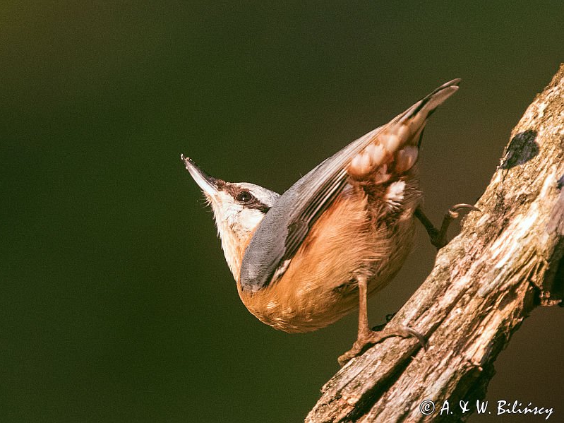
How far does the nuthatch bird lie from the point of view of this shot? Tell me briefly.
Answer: About 0.309 metres from the camera.
